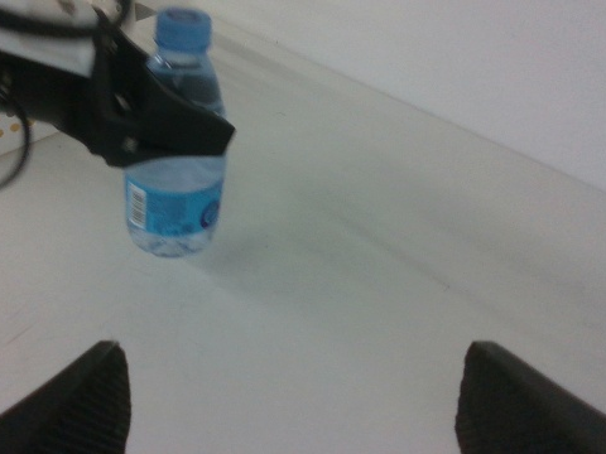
The sideways and vertical offset from the gripper's axis to the blue cap is 0.05 m to the left and 0.07 m up.
The remaining forward travel before the fingers are even with the blue cap is 0.22 m.
